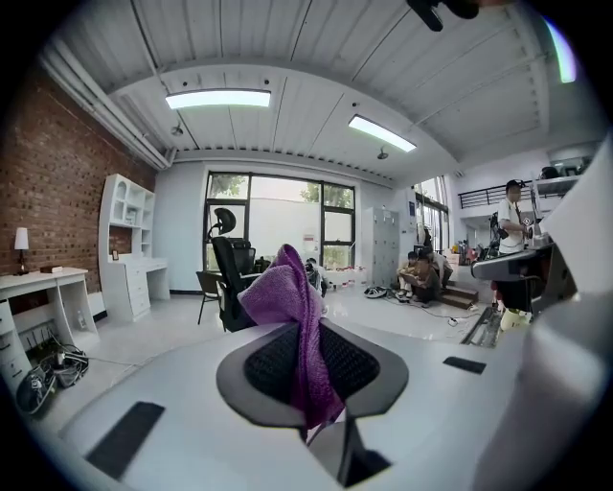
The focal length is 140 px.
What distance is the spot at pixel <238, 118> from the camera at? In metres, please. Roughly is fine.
From the lens, the spot at pixel <238, 118> is about 1.6 metres away.

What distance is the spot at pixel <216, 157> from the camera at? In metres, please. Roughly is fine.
From the lens, the spot at pixel <216, 157> is about 2.3 metres away.

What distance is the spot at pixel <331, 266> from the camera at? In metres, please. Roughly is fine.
From the lens, the spot at pixel <331, 266> is about 3.5 metres away.

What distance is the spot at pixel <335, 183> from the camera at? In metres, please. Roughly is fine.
From the lens, the spot at pixel <335, 183> is about 3.4 metres away.

